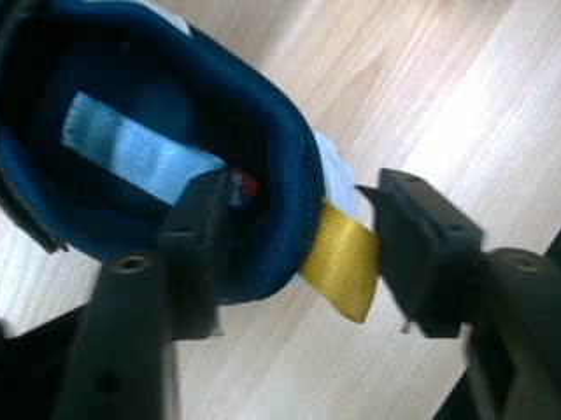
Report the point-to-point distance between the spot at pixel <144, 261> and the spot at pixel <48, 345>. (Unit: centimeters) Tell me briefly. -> They're about 2.1 centimetres apart.
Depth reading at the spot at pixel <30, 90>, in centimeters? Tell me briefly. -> About 10.8 centimetres from the camera.
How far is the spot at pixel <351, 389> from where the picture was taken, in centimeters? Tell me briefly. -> Depth: 18.8 centimetres.
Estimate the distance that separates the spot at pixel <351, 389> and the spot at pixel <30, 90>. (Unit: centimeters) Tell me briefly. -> They're about 18.2 centimetres apart.
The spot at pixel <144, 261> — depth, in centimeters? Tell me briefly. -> Maybe 7.5 centimetres.
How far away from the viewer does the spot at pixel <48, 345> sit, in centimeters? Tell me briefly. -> 6.6 centimetres from the camera.
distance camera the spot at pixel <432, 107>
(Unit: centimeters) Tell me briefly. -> Estimated at 18.4 centimetres.
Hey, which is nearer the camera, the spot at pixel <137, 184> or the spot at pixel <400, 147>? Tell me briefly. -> It's the spot at pixel <137, 184>.
